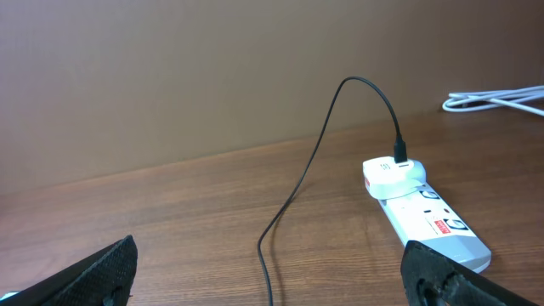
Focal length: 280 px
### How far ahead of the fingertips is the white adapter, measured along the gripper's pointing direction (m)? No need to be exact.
0.22

